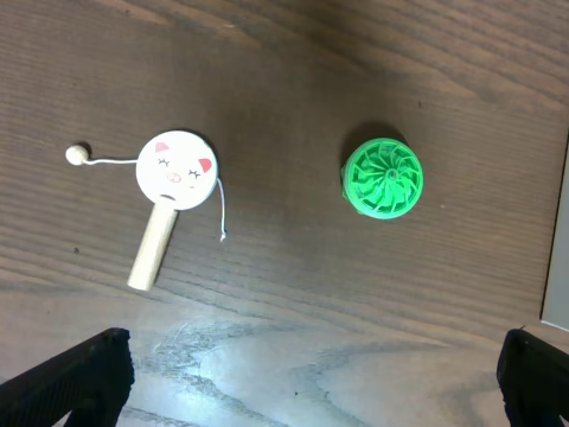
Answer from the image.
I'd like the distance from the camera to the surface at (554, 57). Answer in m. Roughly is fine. 0.28 m
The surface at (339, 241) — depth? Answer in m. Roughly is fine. 0.26 m
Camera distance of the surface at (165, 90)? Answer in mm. 258 mm
